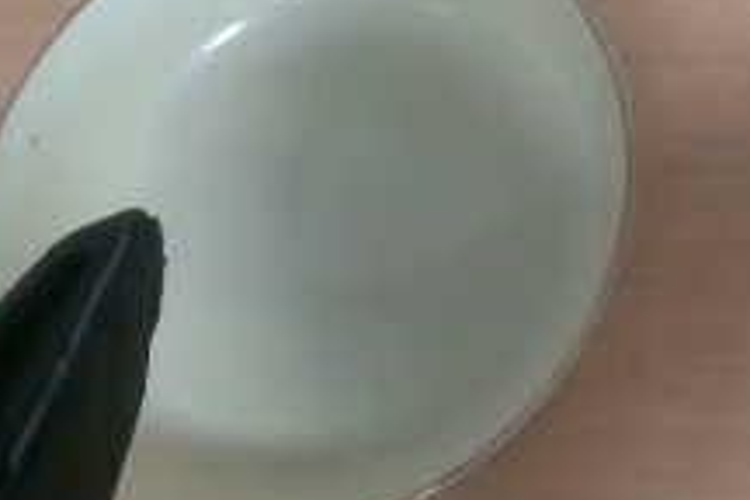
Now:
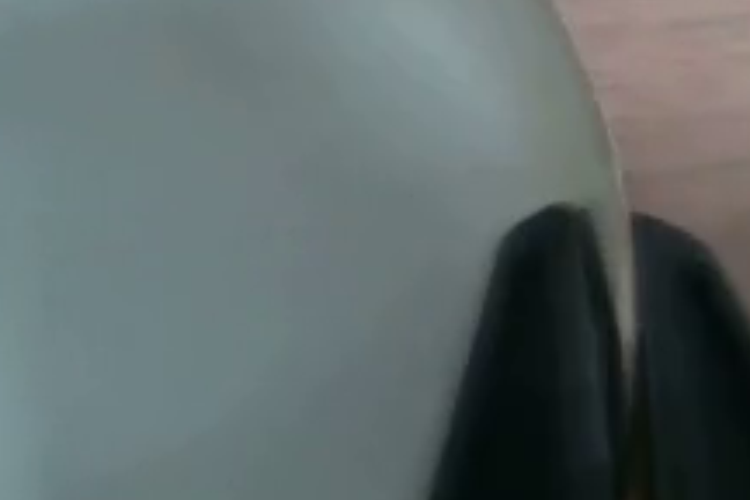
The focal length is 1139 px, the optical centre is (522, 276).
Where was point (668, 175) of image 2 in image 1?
[734, 163]
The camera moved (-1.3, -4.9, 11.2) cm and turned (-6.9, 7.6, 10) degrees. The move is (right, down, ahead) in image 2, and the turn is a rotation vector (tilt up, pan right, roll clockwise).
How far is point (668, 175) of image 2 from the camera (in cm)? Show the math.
In image 1: (734, 163)
Lens distortion: small
Without the rotation = (734, 163) rotated by (6.9, -7.6, -10) degrees = (549, 3)
Parallax in y = 3 - 175 = -172 px
Pixels from centre = 3 - 276 = -273 px
Depth = (focal length * move down - pixels from centre * move ahead) / parallax = (1139 * (-4.9) - (-273) * 11.2) / (-172) = (-5581.1 - (-3057.6)) / (-172) = -2523.5 / (-172) = 14.7 cm
